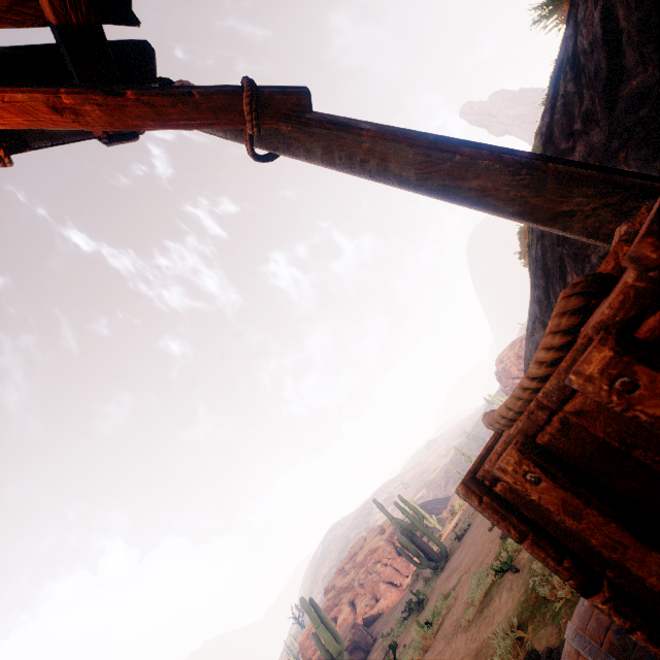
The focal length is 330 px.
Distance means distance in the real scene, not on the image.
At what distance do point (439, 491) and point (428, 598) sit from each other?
5976cm

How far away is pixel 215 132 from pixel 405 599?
2364cm

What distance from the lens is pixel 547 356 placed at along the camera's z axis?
0.62 meters

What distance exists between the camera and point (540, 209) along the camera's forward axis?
1.40 m

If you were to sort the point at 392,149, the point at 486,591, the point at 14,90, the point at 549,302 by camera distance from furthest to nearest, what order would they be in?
the point at 486,591
the point at 549,302
the point at 14,90
the point at 392,149

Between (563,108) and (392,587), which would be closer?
(563,108)

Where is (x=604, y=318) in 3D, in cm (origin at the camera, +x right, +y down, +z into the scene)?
(42, -2, 51)

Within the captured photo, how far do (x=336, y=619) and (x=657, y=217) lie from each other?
3039 centimetres

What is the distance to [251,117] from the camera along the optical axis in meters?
1.93

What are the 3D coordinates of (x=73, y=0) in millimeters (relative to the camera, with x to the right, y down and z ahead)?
(-1623, -2087, 2090)

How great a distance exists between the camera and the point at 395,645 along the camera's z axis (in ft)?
31.6

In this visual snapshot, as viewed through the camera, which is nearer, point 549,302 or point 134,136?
point 134,136

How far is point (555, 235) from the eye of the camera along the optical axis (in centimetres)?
367

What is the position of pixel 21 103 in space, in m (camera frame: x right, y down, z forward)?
(-1.70, -1.25, 1.82)

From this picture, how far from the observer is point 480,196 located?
1.52 meters

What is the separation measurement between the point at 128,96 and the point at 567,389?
2437 millimetres

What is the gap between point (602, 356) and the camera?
49 cm

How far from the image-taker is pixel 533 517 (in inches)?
28.6

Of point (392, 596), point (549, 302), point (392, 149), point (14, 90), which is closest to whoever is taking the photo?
point (392, 149)

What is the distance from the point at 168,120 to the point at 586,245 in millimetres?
3626

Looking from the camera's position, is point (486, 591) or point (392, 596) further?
point (392, 596)

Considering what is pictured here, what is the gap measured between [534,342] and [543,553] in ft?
14.7

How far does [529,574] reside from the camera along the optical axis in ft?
16.6
